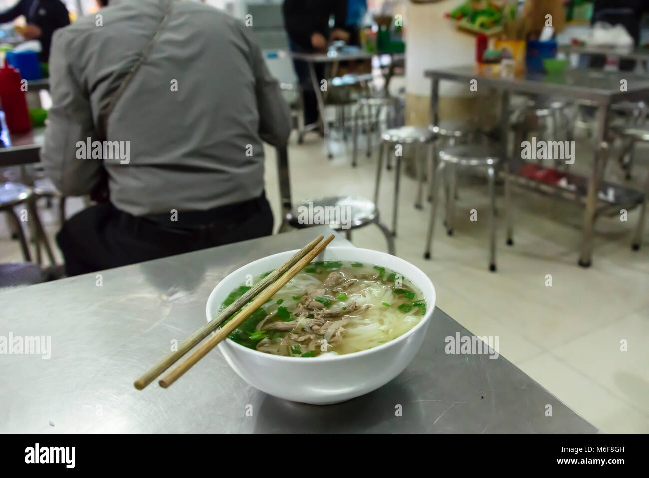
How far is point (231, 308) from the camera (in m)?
0.67
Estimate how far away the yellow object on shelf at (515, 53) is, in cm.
341.2
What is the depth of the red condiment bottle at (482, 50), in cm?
361.1
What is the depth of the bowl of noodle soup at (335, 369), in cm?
73.2
